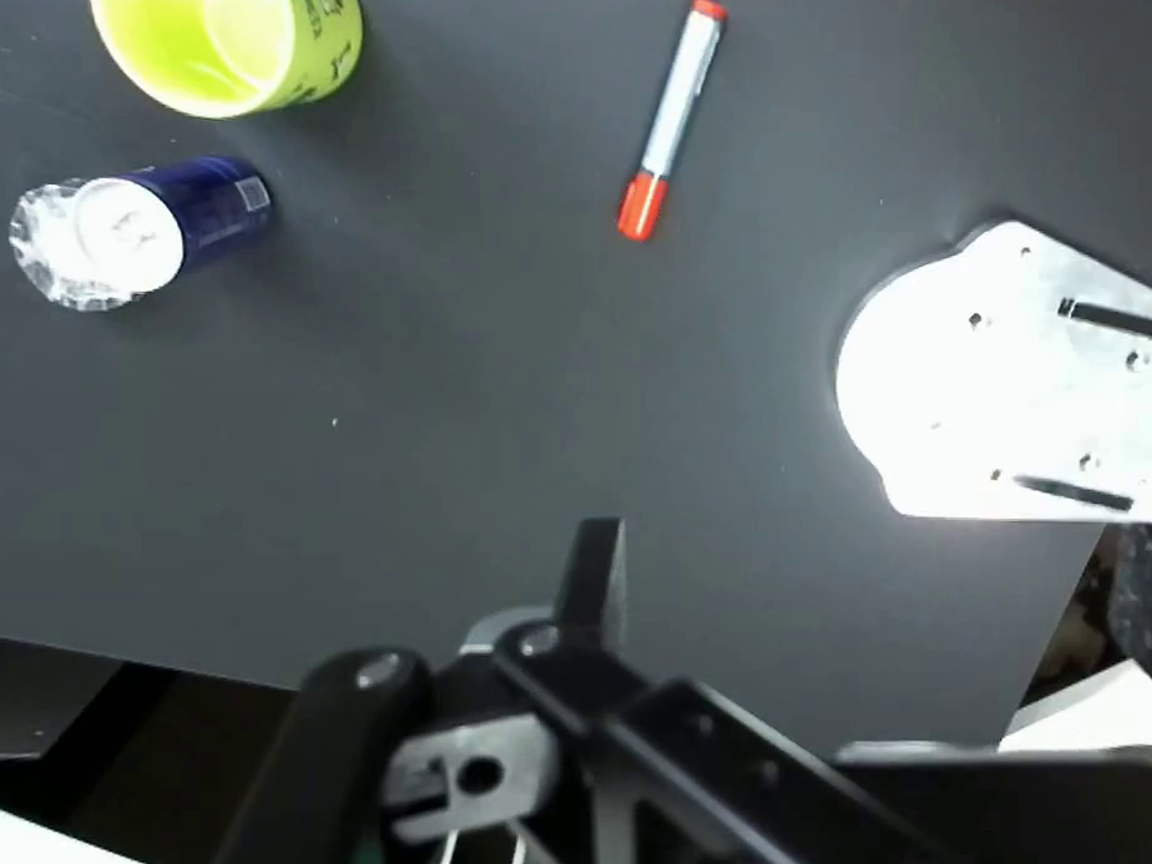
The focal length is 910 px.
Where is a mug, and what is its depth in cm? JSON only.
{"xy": [328, 44], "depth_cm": 44.5}
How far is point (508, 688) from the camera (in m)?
0.110
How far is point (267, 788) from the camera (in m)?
0.090
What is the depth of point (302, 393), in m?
0.571
